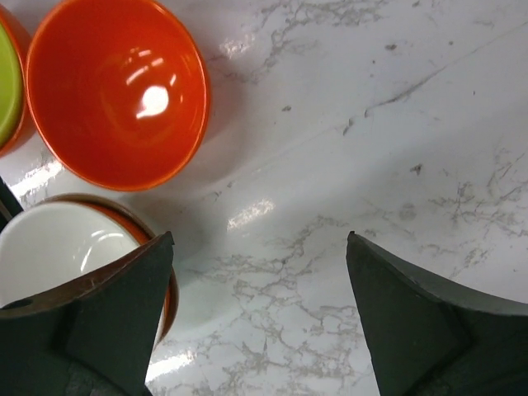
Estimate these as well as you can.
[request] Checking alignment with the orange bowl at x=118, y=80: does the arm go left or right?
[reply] Left for the orange bowl at x=118, y=80.
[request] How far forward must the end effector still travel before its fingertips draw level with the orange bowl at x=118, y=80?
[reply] Still 11.6 cm.
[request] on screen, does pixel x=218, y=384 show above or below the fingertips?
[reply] In the image, pixel x=218, y=384 is below the fingertips.
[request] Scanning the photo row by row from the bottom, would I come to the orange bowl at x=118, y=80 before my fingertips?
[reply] No.
